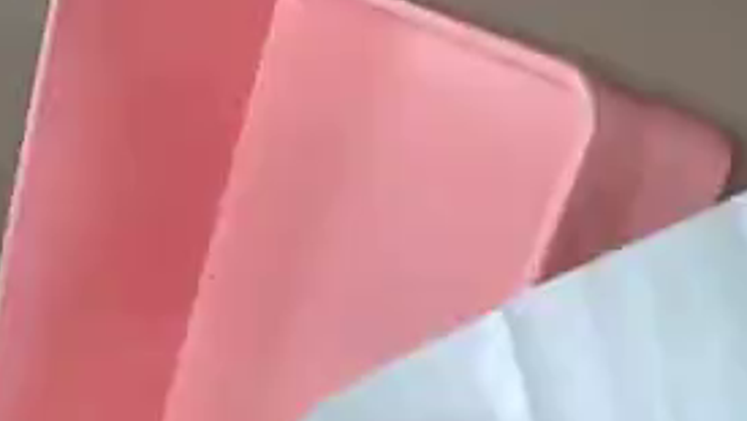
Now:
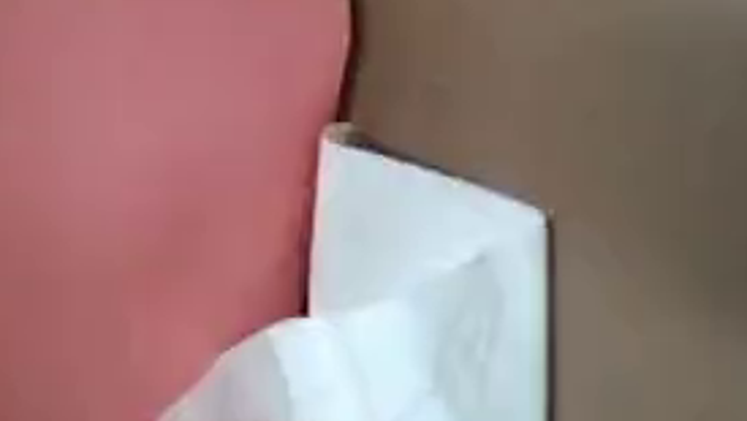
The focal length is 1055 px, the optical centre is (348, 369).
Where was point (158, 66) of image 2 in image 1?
[680, 185]
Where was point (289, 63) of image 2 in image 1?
[709, 185]
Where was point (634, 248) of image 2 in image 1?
out of view
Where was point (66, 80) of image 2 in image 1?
[660, 191]
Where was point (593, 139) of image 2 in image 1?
out of view
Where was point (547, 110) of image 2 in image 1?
out of view
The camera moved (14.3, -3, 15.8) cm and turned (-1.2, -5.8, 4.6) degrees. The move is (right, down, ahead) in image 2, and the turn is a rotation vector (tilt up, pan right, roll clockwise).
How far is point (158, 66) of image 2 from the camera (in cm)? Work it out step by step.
In image 1: (680, 185)
Lens distortion: small
Corrected for the turn = (680, 185) rotated by (1.2, 5.8, -4.6) degrees = (786, 123)
Shift in x = 786 - 158 = 628 px
Pixels from centre = 786 - 348 = 438 px
Depth = (focal length * move right - pixels from centre * move ahead) / shift = (1055 * 14.3 - 438 * 15.8) / 628 = (15086.5 - 6920.4) / 628 = 8166.1 / 628 = 13.0 cm
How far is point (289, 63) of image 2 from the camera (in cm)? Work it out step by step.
In image 1: (709, 185)
Lens distortion: small
Corrected for the turn = (709, 185) rotated by (1.2, 5.8, -4.6) degrees = (817, 120)
Shift in x = 817 - 289 = 528 px
Pixels from centre = 817 - 348 = 469 px
Depth = (focal length * move right - pixels from centre * move ahead) / shift = (1055 * 14.3 - 469 * 15.8) / 528 = (15086.5 - 7410.2) / 528 = 7676.3 / 528 = 14.5 cm
